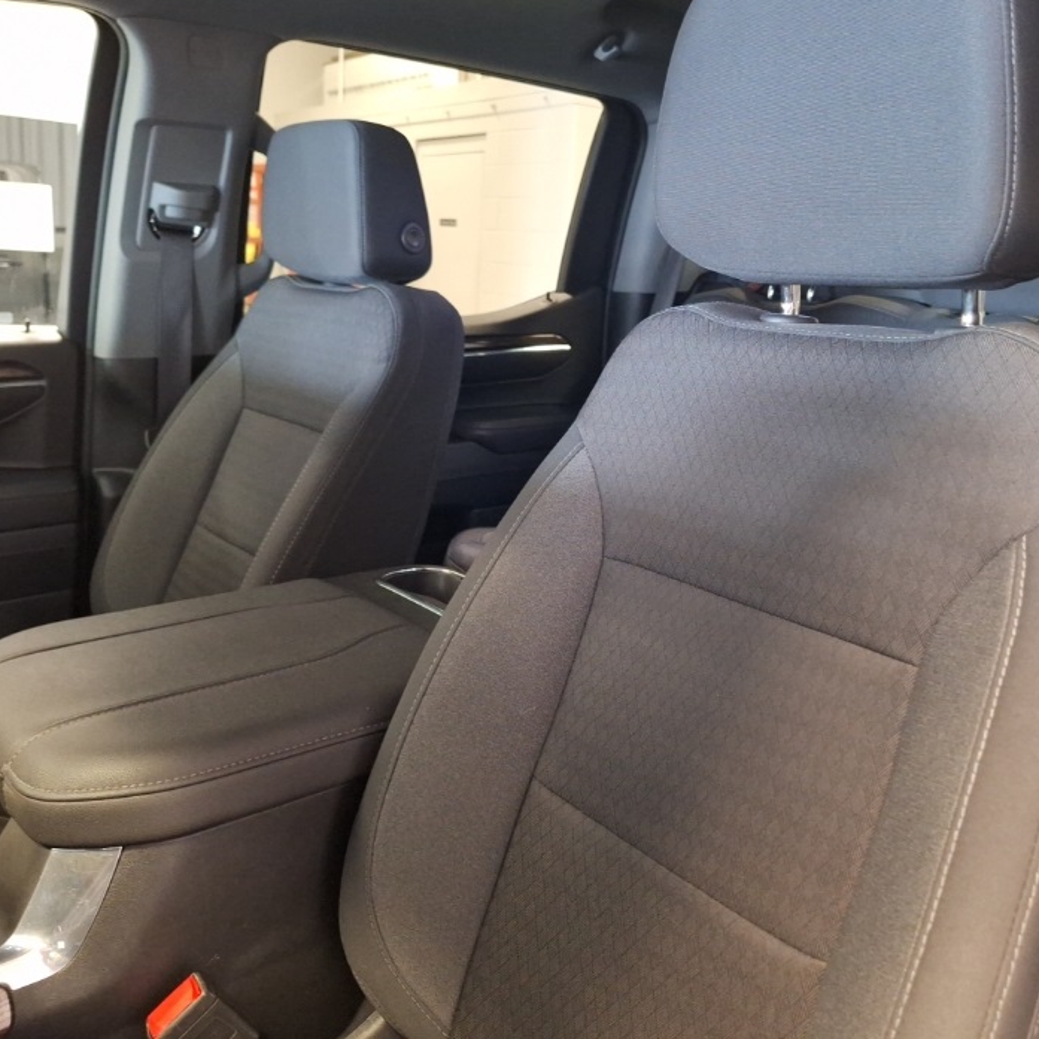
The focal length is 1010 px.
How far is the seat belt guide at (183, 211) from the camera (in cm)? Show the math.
Edges: (146, 210), (217, 210)
True size ≈ 10.1 cm
Apparent size = 217 - 146 = 71 px
Distance = focal length × true size / apparent size = 1010 × 10.1 / 71 = 143.7 cm
